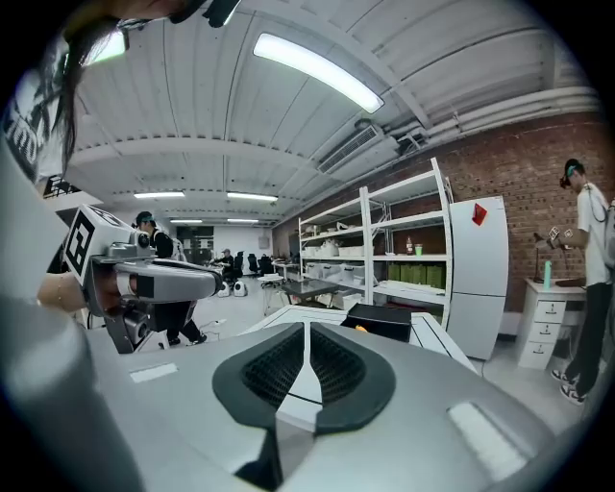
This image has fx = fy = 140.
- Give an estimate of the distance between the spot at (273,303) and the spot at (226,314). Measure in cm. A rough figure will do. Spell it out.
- One hundred ten centimetres
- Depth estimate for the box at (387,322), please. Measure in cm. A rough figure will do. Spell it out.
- Forty-seven centimetres
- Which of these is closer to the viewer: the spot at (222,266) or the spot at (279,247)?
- The spot at (222,266)
